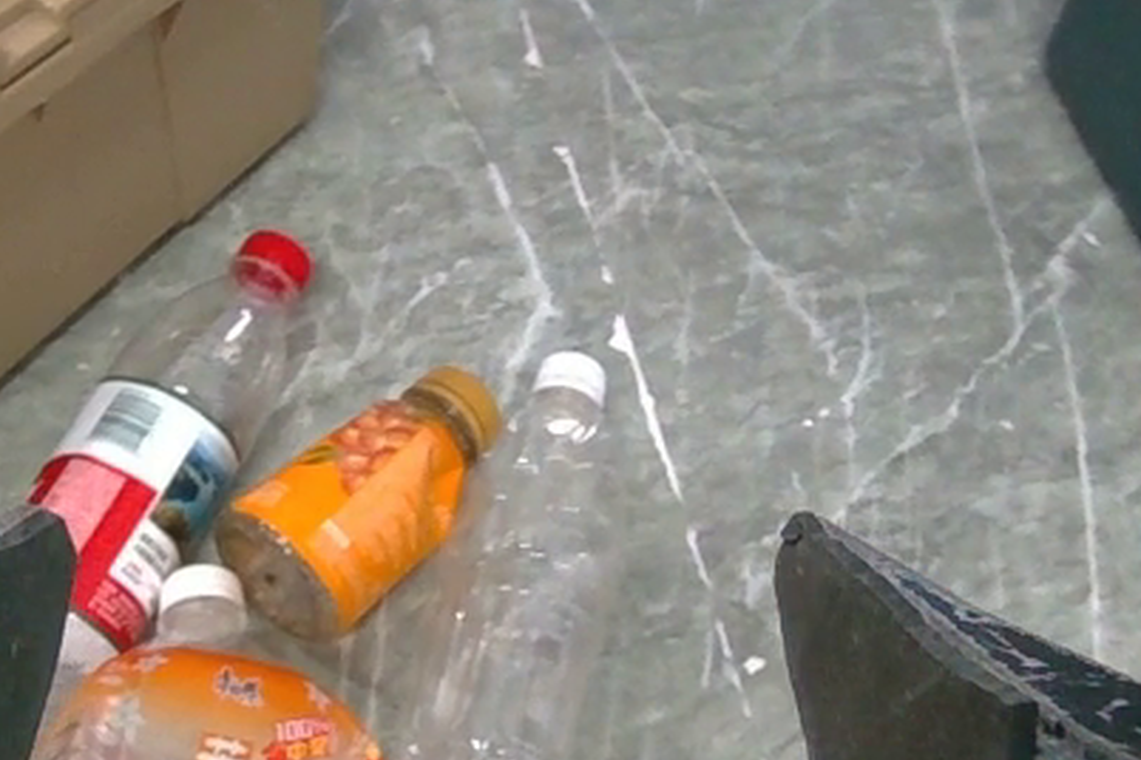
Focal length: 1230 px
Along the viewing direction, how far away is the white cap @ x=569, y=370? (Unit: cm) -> about 52 cm
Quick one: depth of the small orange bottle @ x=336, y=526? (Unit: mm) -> about 433 mm
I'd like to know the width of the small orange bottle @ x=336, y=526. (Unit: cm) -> about 6 cm
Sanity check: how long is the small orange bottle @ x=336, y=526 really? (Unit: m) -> about 0.12 m
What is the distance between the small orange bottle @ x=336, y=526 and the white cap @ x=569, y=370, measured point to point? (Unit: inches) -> about 5 in
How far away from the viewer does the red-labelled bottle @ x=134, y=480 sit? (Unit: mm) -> about 438 mm
